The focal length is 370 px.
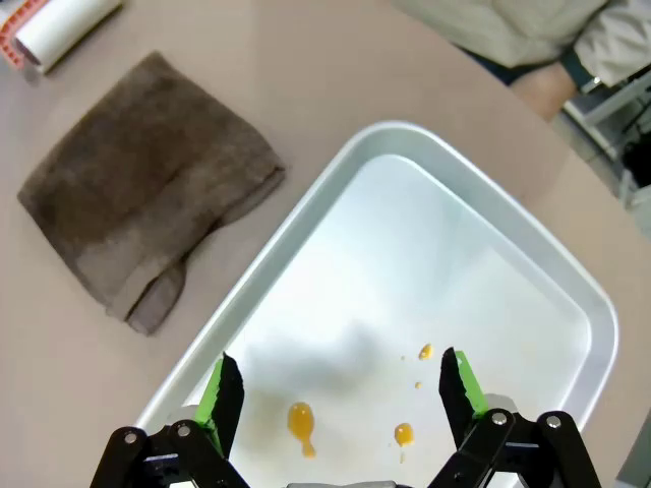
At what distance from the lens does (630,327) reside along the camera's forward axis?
28.1cm

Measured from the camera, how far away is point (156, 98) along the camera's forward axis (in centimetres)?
24.8

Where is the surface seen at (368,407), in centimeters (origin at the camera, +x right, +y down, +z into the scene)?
(2.9, 10.7, 23.9)

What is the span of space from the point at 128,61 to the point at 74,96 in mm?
56

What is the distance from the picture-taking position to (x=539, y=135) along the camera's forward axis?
0.30 metres

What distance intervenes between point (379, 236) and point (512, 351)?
14.0 cm

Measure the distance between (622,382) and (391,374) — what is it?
25.7 centimetres

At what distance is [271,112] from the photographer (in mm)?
268

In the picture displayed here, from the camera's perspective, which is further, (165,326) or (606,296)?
(606,296)

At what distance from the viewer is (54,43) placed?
223mm

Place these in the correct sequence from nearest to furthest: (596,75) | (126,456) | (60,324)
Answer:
(126,456) < (60,324) < (596,75)

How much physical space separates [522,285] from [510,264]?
20mm

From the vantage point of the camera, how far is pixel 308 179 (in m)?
0.26

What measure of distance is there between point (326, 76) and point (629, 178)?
146.4 cm

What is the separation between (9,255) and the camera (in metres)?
0.22

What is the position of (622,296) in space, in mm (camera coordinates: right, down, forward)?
(296, 45, 286)

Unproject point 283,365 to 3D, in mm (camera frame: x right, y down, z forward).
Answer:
(-28, 75, 236)

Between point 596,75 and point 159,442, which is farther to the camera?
point 596,75

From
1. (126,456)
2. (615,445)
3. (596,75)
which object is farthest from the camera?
(596,75)

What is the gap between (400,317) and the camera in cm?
25.2

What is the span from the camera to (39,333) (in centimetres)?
21.6

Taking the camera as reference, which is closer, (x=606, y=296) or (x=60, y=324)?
(x=60, y=324)

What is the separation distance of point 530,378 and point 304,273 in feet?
0.66
